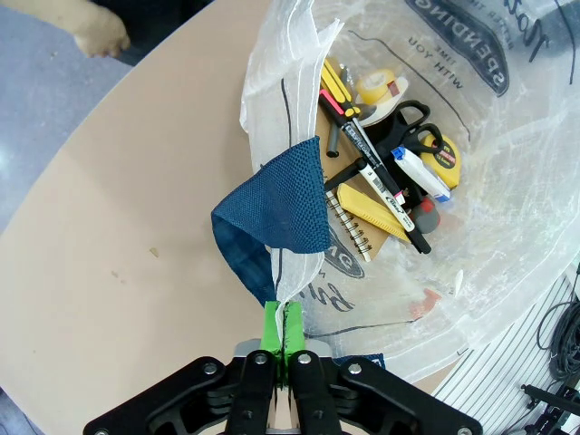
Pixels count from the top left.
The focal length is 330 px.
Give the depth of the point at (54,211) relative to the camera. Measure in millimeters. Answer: 342 mm
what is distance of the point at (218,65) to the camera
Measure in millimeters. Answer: 365 mm
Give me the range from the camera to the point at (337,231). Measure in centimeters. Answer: 29.7 cm
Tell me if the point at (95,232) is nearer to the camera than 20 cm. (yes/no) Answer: no
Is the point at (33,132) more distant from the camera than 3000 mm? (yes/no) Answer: no
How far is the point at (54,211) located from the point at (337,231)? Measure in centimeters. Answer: 34.5 cm
